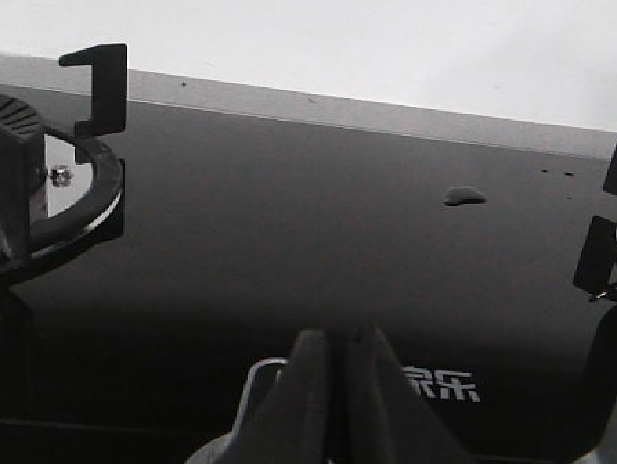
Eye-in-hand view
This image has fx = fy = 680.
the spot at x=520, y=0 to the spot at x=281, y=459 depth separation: 45 centimeters.
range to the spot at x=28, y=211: 26 centimeters.
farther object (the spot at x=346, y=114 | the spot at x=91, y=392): The spot at x=346, y=114.
